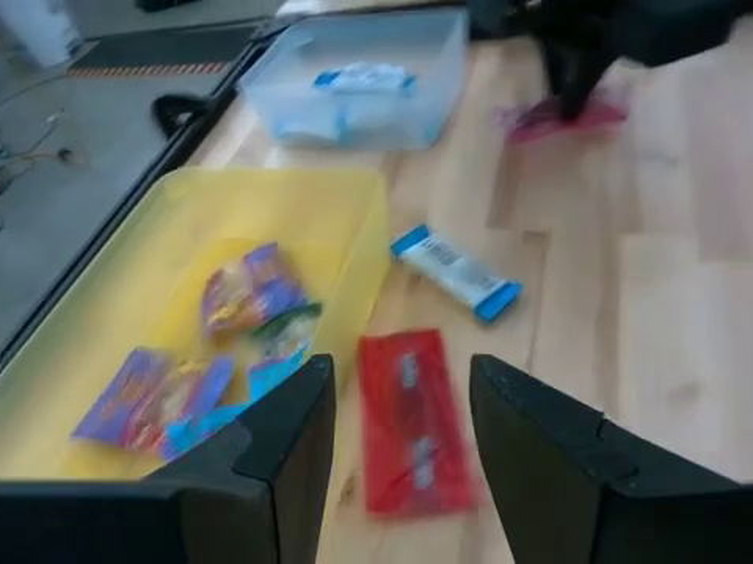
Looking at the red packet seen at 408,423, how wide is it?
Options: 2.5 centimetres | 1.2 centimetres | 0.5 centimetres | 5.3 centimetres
5.3 centimetres
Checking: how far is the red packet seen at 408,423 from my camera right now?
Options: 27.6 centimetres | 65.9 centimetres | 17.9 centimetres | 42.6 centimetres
27.6 centimetres
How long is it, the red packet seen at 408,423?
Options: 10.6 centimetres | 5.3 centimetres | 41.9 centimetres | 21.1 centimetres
10.6 centimetres
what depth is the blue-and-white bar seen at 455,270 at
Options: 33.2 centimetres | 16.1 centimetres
33.2 centimetres
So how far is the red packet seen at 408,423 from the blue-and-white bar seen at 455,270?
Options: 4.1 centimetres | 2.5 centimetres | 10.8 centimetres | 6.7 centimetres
10.8 centimetres
